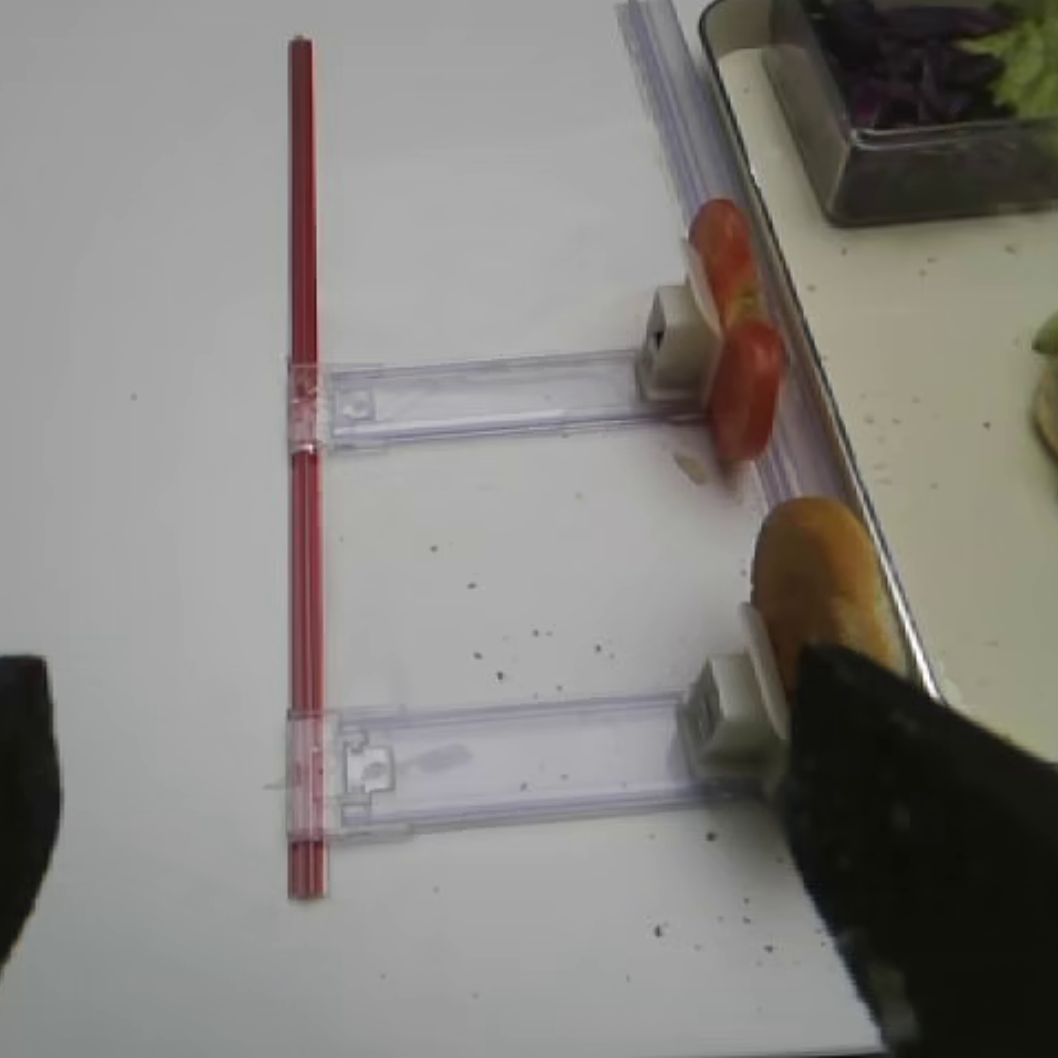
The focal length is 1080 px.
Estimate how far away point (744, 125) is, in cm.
48.1
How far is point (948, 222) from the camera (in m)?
0.444
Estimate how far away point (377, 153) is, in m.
0.485
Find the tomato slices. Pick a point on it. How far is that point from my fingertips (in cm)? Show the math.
Where the fingertips would meet: at (425, 726), depth ≈ 12.1 cm
Tomato slices: at (735, 333), depth ≈ 35.1 cm
Ahead = object depth − fingertip depth = 35.1 − 12.1 = 23.0 cm
Right of the fingertips ≈ 10.2 cm
Down from the fingertips ≈ -7.4 cm
Distance = √(ahead² + right² + down²) = √(23.0² + 10.2² + (-7.4)²) = 26.2 cm
